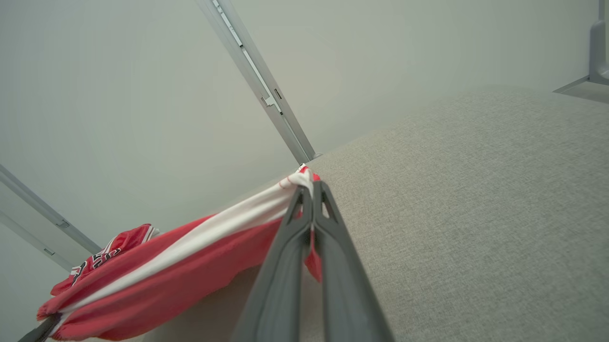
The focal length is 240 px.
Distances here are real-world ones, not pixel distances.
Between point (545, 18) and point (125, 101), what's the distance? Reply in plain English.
They're about 51.3 inches apart.
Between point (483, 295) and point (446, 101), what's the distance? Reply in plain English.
They're about 14.7 inches apart.
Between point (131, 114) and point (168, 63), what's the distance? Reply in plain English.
They're about 8.6 inches apart.
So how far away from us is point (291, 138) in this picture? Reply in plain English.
It's about 31.8 inches away.
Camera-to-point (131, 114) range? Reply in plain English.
Around 29.6 inches.
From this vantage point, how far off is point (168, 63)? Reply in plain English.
Maybe 27.2 inches.
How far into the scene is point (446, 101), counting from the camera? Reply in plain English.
About 17.3 inches from the camera.
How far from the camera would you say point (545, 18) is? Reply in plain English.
25.5 inches from the camera.
